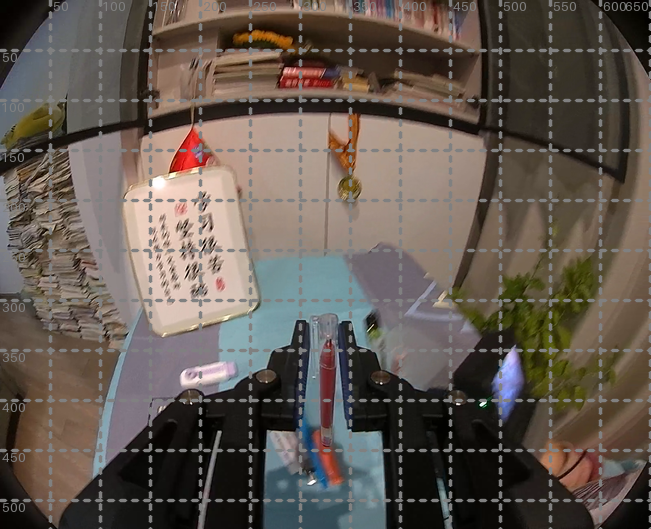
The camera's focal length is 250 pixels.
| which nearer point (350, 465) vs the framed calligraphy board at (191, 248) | Point (350, 465) |
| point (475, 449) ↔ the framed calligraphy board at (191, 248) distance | 387mm |
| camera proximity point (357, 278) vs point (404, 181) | Point (357, 278) |
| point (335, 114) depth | 544mm |
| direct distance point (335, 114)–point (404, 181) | 275mm |
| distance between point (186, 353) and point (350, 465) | 264mm |
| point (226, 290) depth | 365mm |
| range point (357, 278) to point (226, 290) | 244mm |
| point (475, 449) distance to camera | 42mm |
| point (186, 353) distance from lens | 303mm |
